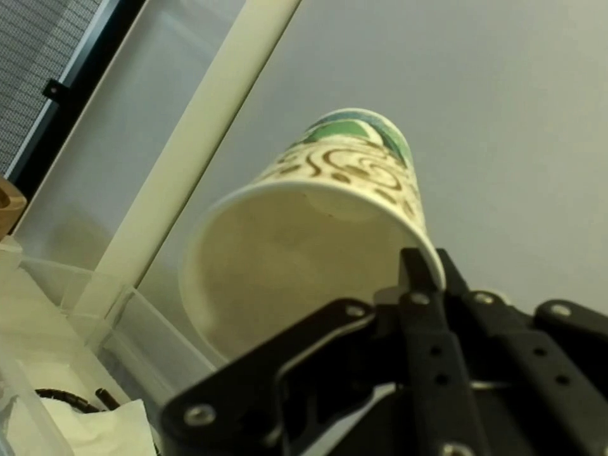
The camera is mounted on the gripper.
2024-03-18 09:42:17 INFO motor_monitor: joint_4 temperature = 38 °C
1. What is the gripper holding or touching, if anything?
A paper cup
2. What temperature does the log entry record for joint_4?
The log entry records a temperature of 38 °C for joint_4.
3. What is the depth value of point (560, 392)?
Looks like 8.1 cm.
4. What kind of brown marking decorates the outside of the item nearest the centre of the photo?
Swirls and dots
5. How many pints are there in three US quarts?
There are six US pints in three US quarts.
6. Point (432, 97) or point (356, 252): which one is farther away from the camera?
Point (432, 97) is the farther one.
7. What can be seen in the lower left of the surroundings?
A clear plastic container with white material and a dark, cable-like item in it is visible there.
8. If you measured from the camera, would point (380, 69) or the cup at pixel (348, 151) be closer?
The cup at pixel (348, 151) is closer to the camera.
